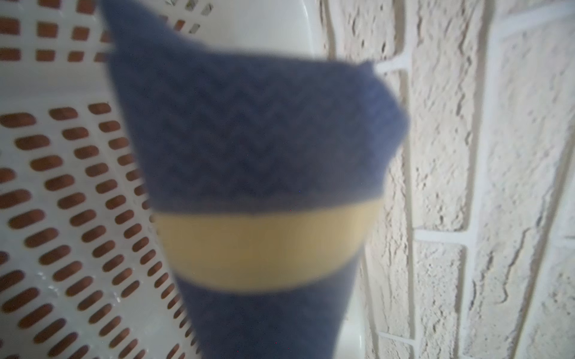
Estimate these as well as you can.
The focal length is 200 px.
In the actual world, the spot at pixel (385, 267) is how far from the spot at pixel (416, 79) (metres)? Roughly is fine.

0.17

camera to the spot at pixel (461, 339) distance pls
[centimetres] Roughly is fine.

21

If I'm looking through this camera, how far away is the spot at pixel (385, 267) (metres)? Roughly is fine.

0.21

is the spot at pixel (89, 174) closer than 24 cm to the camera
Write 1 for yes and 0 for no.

1

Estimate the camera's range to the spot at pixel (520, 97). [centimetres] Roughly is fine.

13

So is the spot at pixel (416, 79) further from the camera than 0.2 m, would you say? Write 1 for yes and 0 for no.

0

